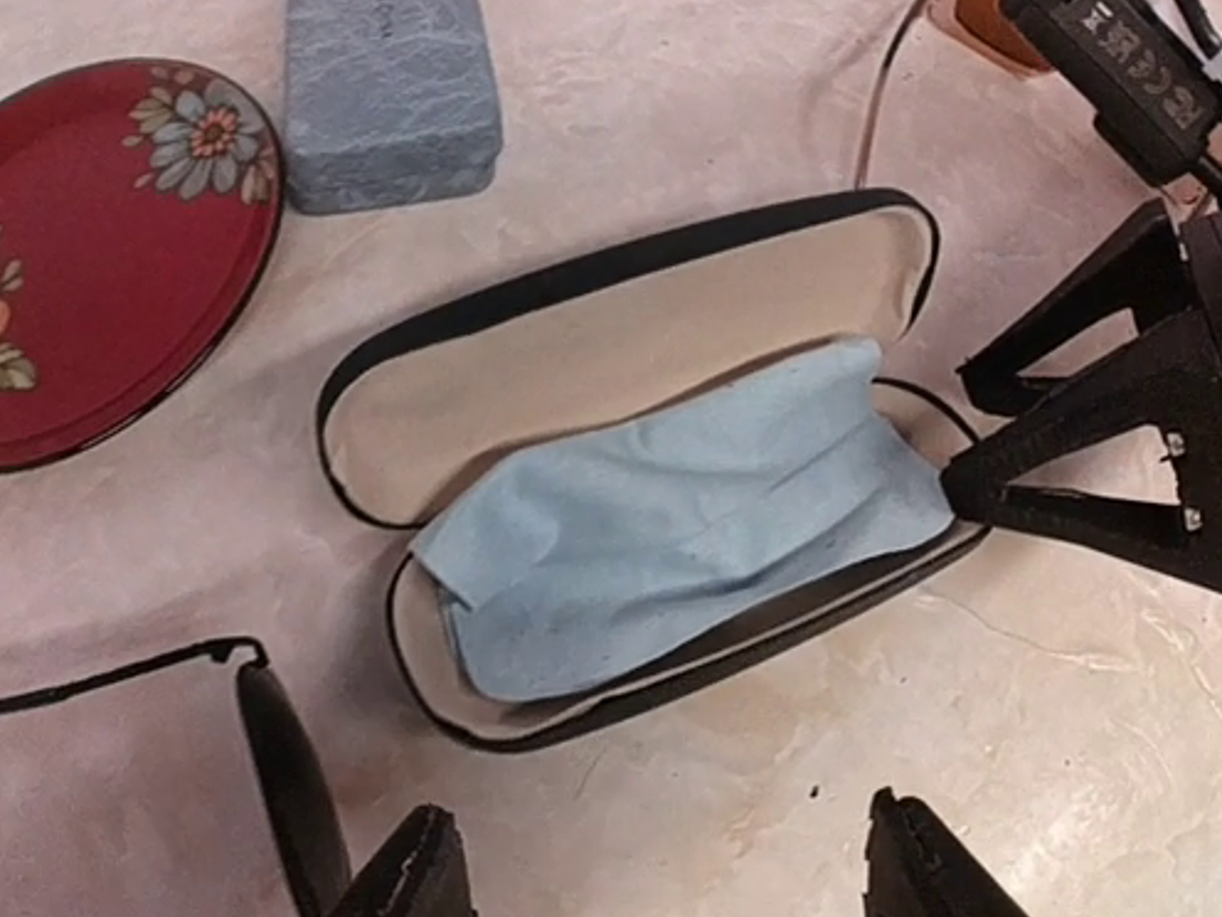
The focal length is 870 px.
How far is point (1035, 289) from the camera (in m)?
0.288
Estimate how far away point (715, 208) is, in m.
0.281
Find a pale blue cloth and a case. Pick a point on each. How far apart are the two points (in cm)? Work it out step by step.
Pale blue cloth: pixel (609, 546), depth ≈ 20.6 cm
Case: pixel (597, 338), depth ≈ 19.6 cm
Gap in the image plane ≈ 4.8 cm
Depth gap = 20.6 − 19.6 = 1.0 cm
Distance = √(gap in the image plane² + depth gap²) = √(4.8² + 1.0²) = 4.9 cm
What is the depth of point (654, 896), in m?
0.188
